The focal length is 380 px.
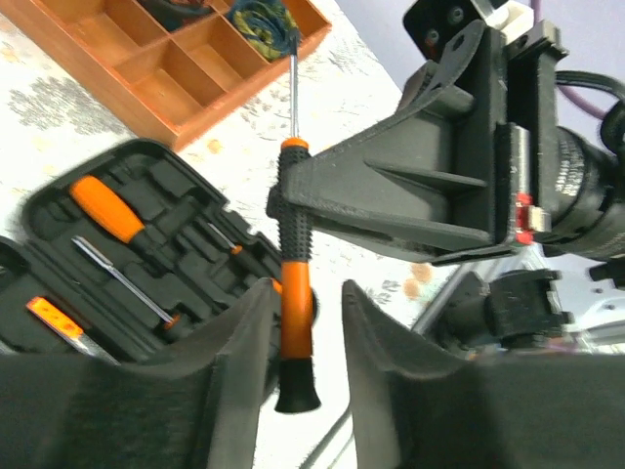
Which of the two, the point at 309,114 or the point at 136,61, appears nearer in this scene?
the point at 136,61

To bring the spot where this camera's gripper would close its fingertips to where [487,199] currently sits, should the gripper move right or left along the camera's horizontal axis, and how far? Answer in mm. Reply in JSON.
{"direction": "right", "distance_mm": 70}

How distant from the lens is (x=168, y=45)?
0.40m

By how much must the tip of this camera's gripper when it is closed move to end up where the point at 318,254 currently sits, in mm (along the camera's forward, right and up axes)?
(307, 9, 1)

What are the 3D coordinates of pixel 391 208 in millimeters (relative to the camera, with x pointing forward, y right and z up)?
(141, 28, 12)

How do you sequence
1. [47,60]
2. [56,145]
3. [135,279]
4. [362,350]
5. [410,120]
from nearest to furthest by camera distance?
[362,350] → [410,120] → [135,279] → [56,145] → [47,60]

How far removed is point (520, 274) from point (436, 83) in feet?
1.11

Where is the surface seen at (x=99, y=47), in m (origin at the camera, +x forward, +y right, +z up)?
(0.399, -0.229, 0.205)

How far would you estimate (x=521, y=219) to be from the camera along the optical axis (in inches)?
5.60

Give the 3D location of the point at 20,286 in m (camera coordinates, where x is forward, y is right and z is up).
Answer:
(0.270, -0.211, -0.034)

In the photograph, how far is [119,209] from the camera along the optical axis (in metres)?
0.32

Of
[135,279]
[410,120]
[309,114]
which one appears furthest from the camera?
[309,114]

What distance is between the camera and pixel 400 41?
2.250ft

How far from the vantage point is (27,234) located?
0.28 m

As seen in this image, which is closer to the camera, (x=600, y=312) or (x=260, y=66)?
(x=600, y=312)

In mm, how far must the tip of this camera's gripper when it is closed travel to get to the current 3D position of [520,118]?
115

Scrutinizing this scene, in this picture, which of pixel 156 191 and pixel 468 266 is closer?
pixel 156 191

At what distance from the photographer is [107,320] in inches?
11.30

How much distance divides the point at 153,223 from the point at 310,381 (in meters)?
0.27

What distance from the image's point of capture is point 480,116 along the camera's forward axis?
0.507ft

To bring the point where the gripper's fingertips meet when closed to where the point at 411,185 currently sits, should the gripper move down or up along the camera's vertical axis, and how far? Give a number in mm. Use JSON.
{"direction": "up", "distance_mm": 40}

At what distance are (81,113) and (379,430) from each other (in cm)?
40.9

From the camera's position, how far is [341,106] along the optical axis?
585 millimetres

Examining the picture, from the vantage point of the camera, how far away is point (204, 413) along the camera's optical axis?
0.07m

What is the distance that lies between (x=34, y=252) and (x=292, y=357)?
254 millimetres

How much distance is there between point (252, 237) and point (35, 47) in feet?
0.93

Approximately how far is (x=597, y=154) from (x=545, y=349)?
0.32 m
